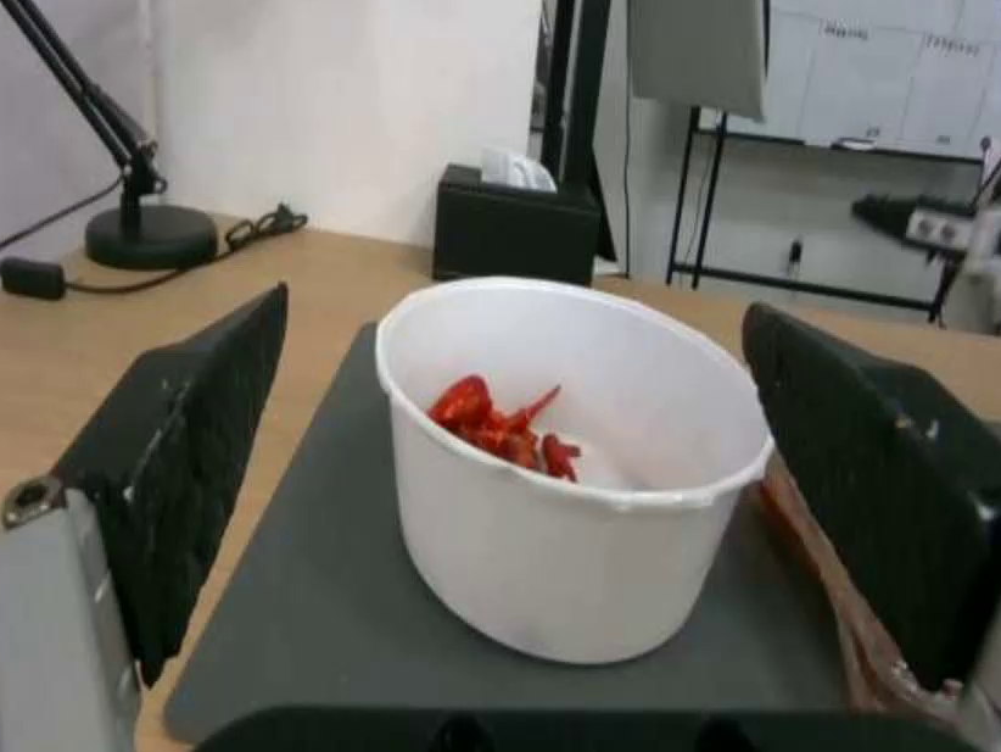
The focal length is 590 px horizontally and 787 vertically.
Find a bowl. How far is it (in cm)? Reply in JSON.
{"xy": [583, 572], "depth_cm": 26.1}
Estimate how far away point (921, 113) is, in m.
2.656
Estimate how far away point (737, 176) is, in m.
2.906
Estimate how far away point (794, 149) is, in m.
2.849
